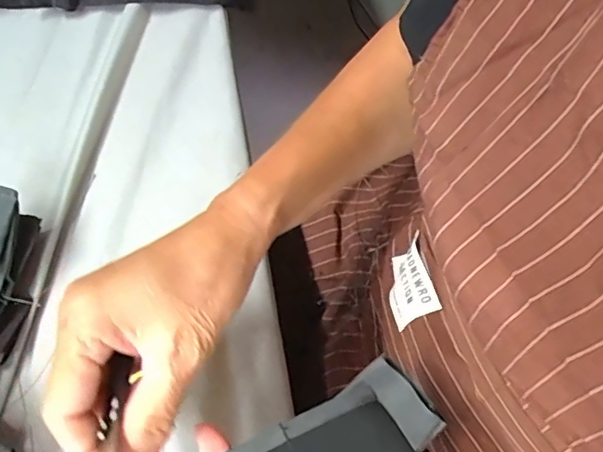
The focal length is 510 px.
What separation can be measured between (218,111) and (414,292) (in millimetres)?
202

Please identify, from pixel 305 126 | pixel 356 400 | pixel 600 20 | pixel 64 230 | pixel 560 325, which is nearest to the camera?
pixel 600 20

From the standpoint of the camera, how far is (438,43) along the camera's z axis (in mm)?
237

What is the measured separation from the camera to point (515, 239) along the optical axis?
20.9 centimetres

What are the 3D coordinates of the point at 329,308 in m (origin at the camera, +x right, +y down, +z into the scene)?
(0.020, 0.060, 0.388)

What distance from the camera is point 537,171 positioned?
20.1 centimetres

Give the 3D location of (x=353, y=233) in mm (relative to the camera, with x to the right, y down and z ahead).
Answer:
(40, 5, 407)

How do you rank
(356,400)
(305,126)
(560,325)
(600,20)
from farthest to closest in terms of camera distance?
(305,126) > (356,400) > (560,325) > (600,20)

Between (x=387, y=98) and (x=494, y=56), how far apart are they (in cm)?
9.0

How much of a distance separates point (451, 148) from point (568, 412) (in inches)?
4.49

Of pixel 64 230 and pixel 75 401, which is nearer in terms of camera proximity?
pixel 75 401

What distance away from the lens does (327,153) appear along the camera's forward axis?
0.278 metres

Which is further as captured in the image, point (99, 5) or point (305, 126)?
point (99, 5)

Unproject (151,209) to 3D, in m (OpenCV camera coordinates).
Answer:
(-0.111, -0.013, 0.371)

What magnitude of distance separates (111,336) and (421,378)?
7.15 inches

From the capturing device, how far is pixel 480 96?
221mm

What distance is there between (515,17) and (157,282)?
7.04 inches

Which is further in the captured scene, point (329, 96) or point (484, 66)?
point (329, 96)

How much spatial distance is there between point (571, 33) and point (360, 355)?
0.245 meters

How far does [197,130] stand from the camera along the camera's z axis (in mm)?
384

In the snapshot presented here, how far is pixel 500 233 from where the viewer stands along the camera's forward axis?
0.704ft

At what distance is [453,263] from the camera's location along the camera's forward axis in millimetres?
234

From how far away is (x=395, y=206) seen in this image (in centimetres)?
40.2
